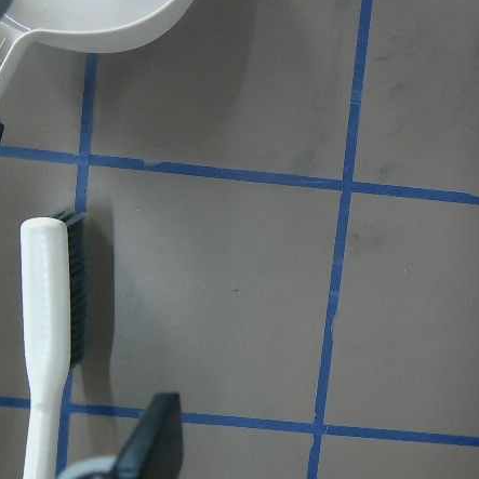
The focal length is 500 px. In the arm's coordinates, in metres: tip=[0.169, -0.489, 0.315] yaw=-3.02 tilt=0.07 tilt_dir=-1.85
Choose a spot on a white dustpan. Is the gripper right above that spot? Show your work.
White dustpan: at (83, 5)
Going straight down, the gripper lands at: (299, 272)
Offset right in the image: about -0.181 m
Offset up in the image: about 0.237 m
Image right, in the arm's axes = (cos(yaw), sin(yaw)) = (cos(-3.02), sin(-3.02)) = (-0.993, -0.121)
Image up, in the arm's axes = (-sin(yaw), cos(yaw)) = (0.121, -0.993)
Move = offset right * image right + offset up * image up = -0.181 * (-0.993, -0.121) + 0.237 * (0.121, -0.993) = (0.208, -0.213) m
Goal = tip + move = (0.169, -0.489) + (0.208, -0.213) = (0.377, -0.702) m
Length of the move = sqrt(0.208^2 + (-0.213)^2) = 0.298 m
Lined up (within 0.02 m)? 0.298 >= 0.02, so no
